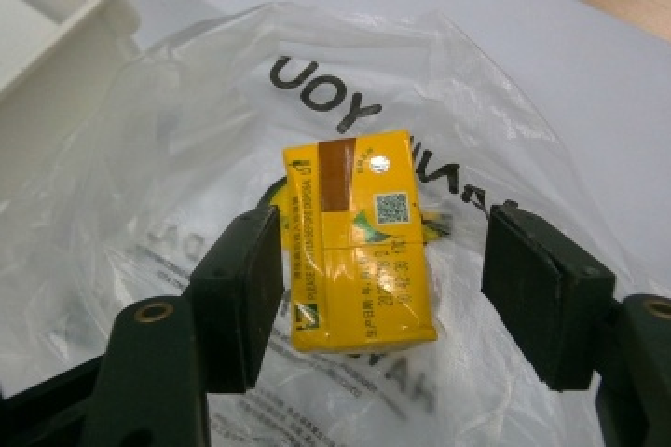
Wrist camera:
- the yellow box depth (from camera): 4 inches
